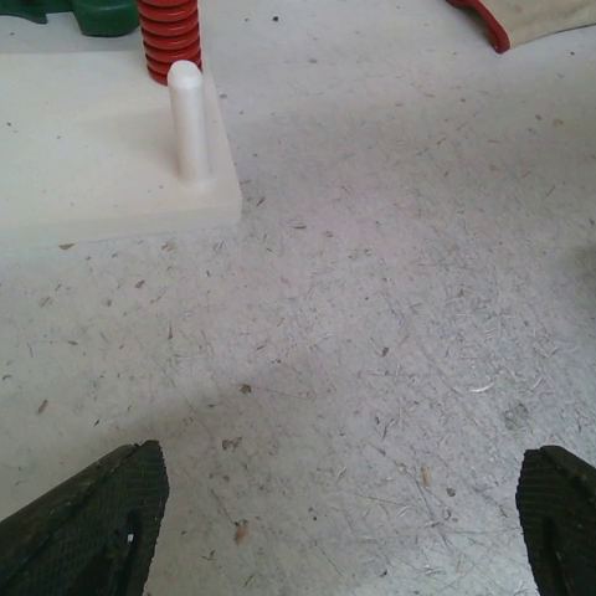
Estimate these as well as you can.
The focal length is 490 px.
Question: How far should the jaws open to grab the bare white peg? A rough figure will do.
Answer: about 13 millimeters

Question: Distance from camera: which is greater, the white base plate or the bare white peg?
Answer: the white base plate

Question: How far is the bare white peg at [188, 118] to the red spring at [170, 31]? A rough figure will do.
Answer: about 74 millimeters

